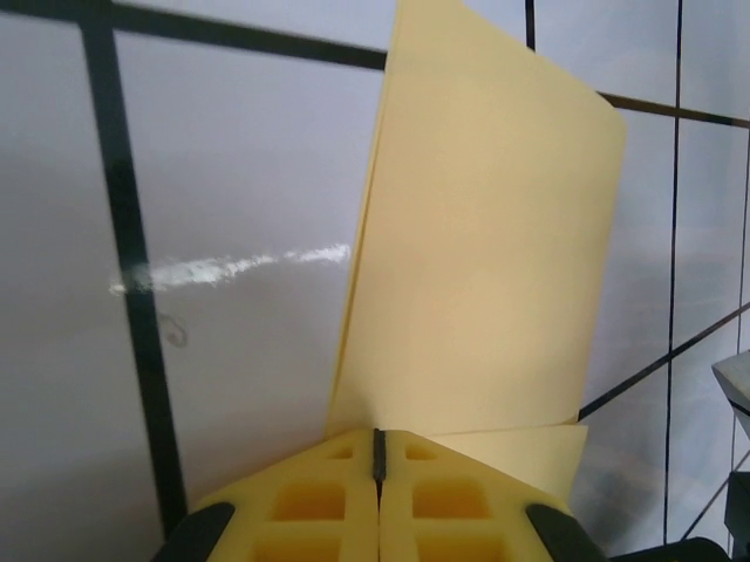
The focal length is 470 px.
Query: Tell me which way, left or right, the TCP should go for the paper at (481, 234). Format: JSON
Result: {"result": "right"}
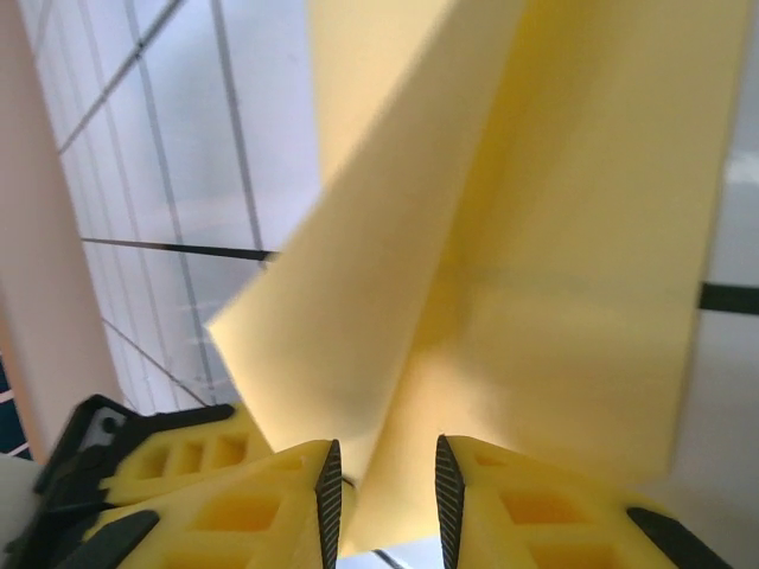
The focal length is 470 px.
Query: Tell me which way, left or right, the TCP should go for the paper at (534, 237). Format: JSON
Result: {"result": "right"}
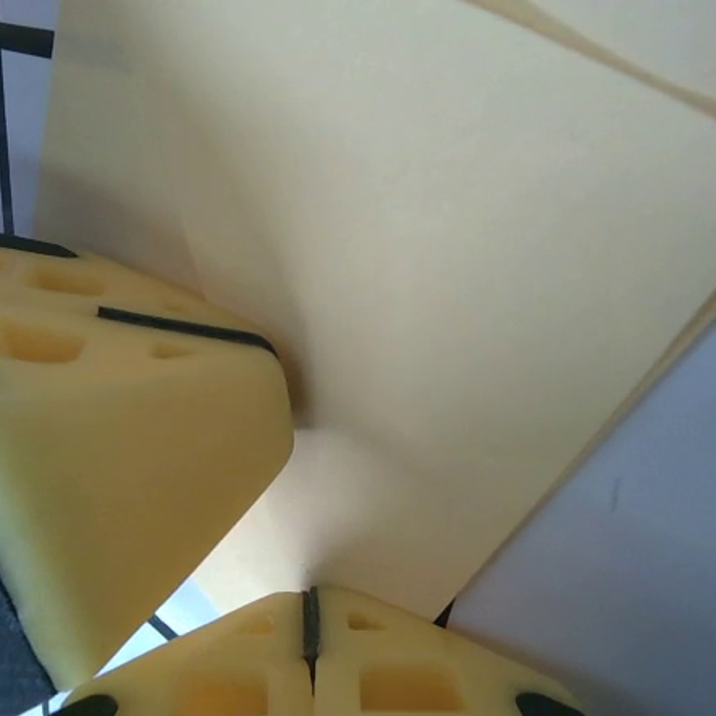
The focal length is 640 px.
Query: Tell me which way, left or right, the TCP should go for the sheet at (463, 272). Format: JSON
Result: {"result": "right"}
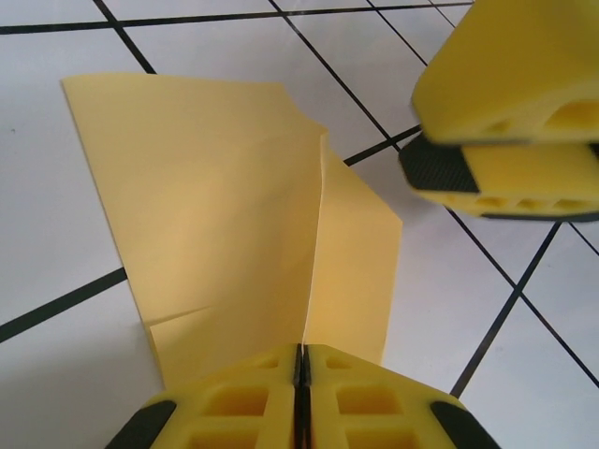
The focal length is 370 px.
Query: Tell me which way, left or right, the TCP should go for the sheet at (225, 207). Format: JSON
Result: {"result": "left"}
